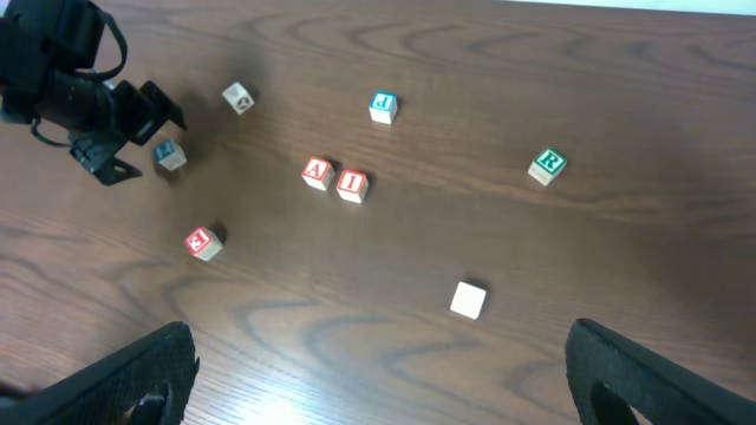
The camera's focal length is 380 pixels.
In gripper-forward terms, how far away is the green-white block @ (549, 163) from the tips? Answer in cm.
Approximately 37.9 cm
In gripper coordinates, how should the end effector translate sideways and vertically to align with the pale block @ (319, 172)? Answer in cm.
7.6 cm left, 9.5 cm down
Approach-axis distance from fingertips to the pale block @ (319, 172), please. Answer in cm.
Approximately 41.1 cm
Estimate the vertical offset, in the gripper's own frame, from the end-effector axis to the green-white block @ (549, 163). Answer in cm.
7.0 cm down
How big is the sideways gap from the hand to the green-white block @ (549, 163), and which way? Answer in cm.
21.2 cm right
